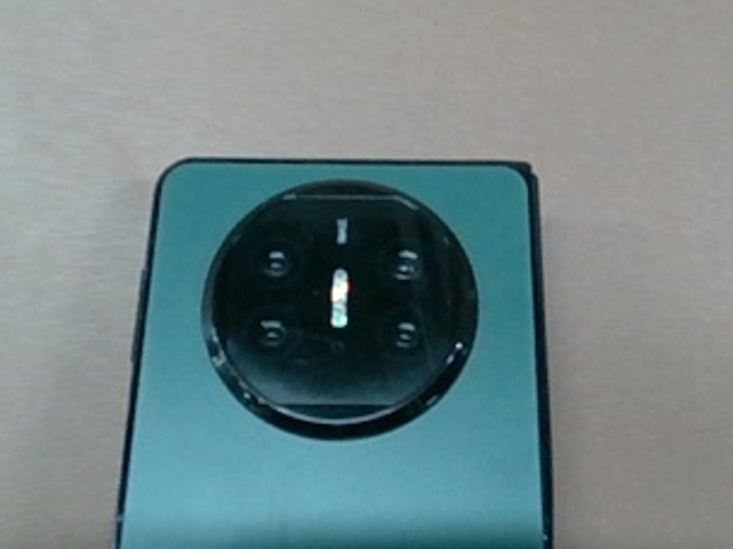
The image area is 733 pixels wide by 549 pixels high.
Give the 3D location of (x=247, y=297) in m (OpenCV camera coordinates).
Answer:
(-0.018, 0.004, 0.146)

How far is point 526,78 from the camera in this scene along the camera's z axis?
0.199 metres

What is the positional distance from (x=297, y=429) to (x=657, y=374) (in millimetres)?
89

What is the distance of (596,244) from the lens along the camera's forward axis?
19.6 cm

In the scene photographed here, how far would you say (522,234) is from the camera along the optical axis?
154mm

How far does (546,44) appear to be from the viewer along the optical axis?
200 mm

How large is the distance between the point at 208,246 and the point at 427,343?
3.9cm

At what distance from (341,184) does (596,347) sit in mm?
74

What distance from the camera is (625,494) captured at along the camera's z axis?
0.627ft

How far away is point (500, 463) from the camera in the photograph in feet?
0.467

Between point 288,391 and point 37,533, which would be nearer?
point 288,391

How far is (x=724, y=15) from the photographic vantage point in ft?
0.674

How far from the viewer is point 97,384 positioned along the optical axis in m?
0.183

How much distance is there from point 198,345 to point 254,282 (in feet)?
0.044

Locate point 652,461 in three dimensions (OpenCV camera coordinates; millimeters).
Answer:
(59, 39, 193)

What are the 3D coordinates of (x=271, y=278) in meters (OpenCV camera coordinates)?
(-0.015, 0.001, 0.147)

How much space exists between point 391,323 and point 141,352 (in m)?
0.040

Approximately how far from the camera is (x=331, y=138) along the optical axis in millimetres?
193

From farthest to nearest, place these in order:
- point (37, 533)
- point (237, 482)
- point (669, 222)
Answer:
point (669, 222) > point (37, 533) > point (237, 482)

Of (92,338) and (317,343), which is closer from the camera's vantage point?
(317,343)

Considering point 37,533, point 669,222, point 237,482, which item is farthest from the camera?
point 669,222

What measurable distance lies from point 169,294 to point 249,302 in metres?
0.014
